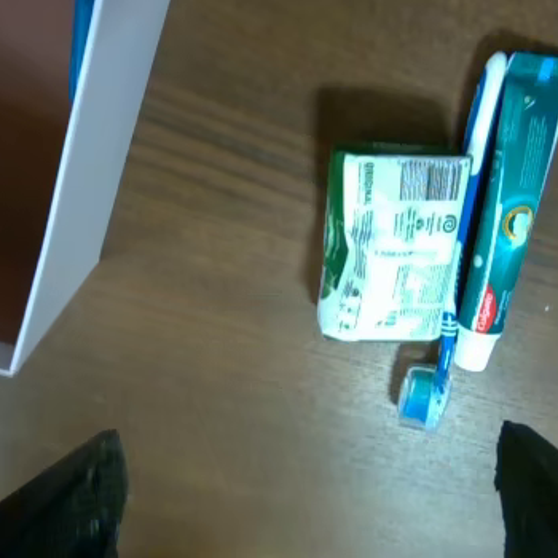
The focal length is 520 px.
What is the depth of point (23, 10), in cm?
20.0
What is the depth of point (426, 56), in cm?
21.4
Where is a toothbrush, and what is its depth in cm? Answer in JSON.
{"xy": [428, 381], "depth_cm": 26.7}
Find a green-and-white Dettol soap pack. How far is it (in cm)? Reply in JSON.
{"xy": [399, 184], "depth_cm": 20.5}
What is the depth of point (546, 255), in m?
0.254
